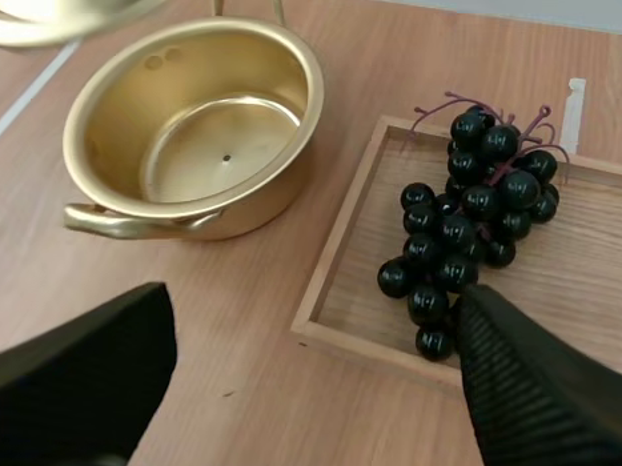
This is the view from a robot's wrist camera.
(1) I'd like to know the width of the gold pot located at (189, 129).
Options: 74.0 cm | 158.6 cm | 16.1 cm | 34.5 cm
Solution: 16.1 cm
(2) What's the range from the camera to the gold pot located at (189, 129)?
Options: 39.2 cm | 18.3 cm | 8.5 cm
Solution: 39.2 cm
